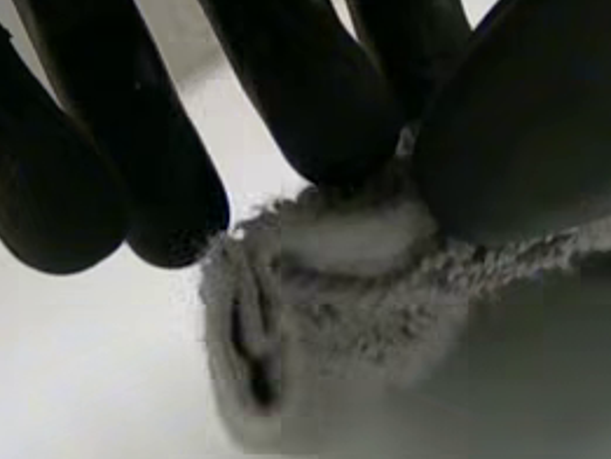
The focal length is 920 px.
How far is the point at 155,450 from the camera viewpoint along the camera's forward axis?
0.318 meters

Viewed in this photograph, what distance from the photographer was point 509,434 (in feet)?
0.828

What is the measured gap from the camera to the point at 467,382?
0.904 feet

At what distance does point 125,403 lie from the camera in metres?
0.347

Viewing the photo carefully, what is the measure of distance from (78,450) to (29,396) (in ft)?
0.174

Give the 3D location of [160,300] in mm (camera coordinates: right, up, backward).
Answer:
(-62, -31, -397)

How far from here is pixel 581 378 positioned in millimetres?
256

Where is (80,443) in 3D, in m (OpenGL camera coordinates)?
(-0.083, -0.079, -0.338)

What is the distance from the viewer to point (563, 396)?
254mm

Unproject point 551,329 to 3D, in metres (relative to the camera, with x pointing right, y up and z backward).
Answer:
(0.075, -0.030, -0.277)

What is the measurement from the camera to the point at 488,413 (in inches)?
10.32

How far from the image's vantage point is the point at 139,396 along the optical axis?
0.347 m

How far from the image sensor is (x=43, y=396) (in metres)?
0.372
